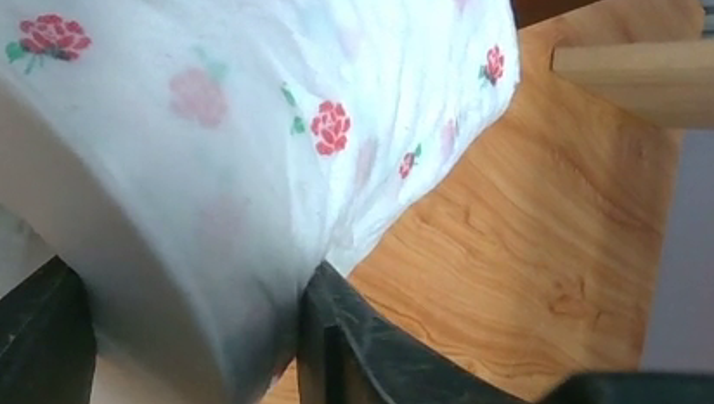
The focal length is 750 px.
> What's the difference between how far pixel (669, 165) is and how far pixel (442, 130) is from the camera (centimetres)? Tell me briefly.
About 47.1 cm.
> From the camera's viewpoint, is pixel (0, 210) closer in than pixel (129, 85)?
No.
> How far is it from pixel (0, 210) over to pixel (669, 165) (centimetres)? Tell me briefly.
approx 58.6 cm
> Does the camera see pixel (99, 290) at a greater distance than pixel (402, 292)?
No.
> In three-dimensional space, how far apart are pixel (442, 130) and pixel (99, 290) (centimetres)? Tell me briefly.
8.0 cm or so.
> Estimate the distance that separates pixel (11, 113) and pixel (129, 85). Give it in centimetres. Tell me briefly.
Roughly 1.7 cm.
